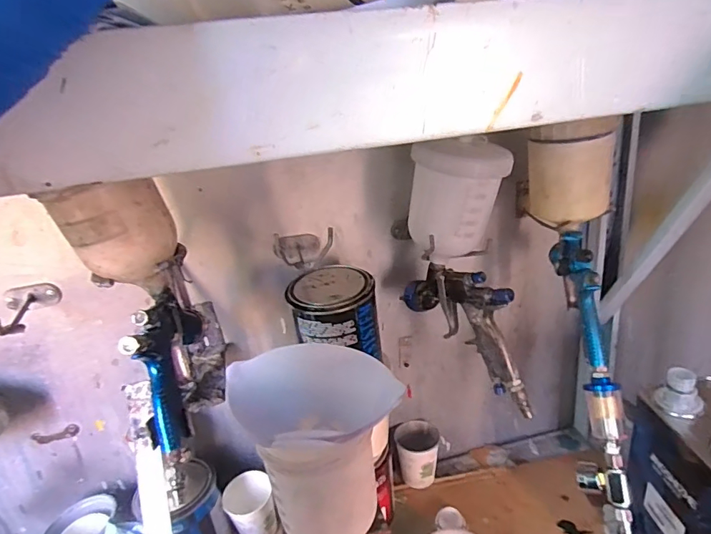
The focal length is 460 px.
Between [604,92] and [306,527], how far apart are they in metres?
0.378

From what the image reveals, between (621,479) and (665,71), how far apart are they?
1.422ft

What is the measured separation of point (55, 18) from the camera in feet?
0.456

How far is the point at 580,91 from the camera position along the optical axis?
200 mm

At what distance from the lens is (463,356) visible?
2.475ft

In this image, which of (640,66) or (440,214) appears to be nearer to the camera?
(640,66)

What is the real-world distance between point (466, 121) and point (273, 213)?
43.7 centimetres

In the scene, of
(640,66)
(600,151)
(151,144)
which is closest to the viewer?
(151,144)

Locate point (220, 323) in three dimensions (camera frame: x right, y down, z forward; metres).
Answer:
(-0.185, 0.078, 0.632)

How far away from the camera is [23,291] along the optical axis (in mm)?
563

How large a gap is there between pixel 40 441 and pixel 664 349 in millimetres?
1023

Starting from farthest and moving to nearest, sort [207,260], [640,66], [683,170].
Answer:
1. [683,170]
2. [207,260]
3. [640,66]

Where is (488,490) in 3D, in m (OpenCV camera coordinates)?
(0.213, 0.357, 0.736)

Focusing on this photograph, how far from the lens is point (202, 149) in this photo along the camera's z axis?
17.4cm

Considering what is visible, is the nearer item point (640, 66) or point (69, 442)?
point (640, 66)

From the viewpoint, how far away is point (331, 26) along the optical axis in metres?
0.165

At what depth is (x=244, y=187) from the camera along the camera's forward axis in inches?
22.82

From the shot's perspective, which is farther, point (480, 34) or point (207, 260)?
point (207, 260)

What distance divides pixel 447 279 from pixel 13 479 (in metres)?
0.681

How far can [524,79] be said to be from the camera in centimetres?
19.1

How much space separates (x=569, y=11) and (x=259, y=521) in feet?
2.256

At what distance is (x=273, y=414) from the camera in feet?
1.384

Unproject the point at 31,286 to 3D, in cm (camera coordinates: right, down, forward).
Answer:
(-39.7, 2.4, 56.4)
